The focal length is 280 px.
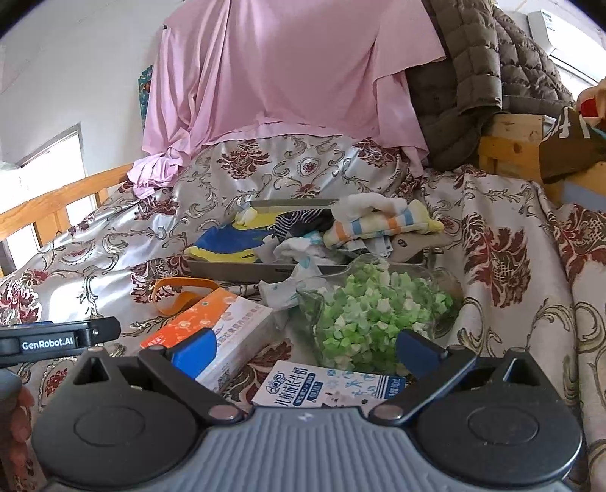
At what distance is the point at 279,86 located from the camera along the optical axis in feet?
2.957

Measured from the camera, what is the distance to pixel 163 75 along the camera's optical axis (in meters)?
0.894

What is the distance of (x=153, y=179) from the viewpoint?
2.472 feet

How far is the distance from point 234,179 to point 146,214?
9.04 inches

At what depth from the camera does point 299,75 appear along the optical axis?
0.887 meters

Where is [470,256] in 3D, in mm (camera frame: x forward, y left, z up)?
(295, -195, 7)

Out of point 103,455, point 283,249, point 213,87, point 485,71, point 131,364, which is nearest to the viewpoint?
point 103,455

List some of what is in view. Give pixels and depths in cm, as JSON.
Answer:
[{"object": "crumpled white wrapper", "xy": [288, 287], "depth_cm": 30.1}, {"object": "brown quilted jacket", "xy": [473, 76], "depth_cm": 46.4}, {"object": "blue-and-white milk carton", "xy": [325, 386], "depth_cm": 19.6}, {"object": "blue-and-yellow cloth", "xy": [227, 240], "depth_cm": 49.7}, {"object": "striped towel", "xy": [382, 226], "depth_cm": 33.1}, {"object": "orange-and-white box", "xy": [238, 321], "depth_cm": 26.3}]

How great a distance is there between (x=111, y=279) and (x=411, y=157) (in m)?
0.720

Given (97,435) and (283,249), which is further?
(283,249)

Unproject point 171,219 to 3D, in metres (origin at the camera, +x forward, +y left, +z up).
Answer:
(0.570, 0.302, 0.096)

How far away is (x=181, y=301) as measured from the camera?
347mm

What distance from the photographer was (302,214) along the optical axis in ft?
1.342

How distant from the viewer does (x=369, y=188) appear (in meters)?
0.608

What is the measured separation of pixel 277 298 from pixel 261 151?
1.816 ft

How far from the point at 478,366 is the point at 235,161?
2.493 feet

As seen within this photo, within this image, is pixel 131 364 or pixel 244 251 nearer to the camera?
pixel 131 364

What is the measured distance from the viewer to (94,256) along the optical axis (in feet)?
1.209
